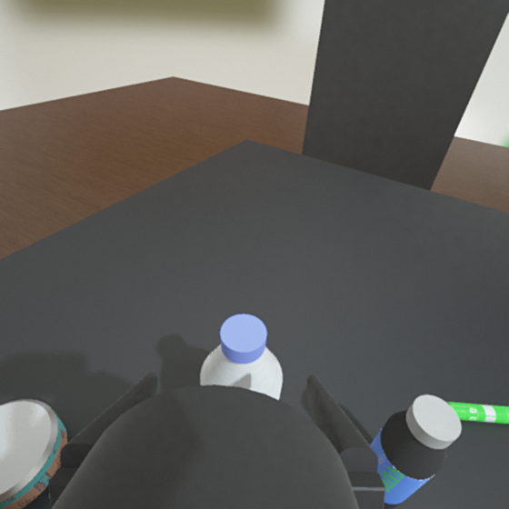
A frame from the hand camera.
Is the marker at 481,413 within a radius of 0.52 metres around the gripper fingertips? yes
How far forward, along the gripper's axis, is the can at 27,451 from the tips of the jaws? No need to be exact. 10 centimetres from the fingertips.
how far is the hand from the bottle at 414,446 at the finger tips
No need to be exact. 15 centimetres, roughly.
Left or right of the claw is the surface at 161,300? I'm going with left.
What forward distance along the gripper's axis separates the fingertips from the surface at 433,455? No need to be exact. 5 centimetres.
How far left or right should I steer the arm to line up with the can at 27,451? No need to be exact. For the can at 27,451: 18 centimetres left.
